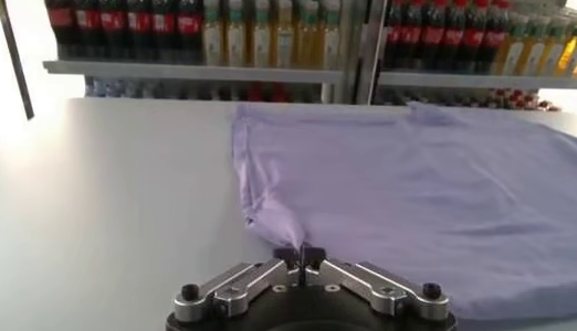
Determine whether the point at 283,146 is positioned at a distance of less than 60 cm from the camera. Reply YES or NO.
Answer: YES
Looking at this photo, is the point at 109,119 or the point at 190,87 farther from where the picture was taken?
Answer: My answer is the point at 190,87.
I need the actual distance from the point at 109,119 to the point at 312,72, not the on-screen one.
Answer: approx 72.8 cm
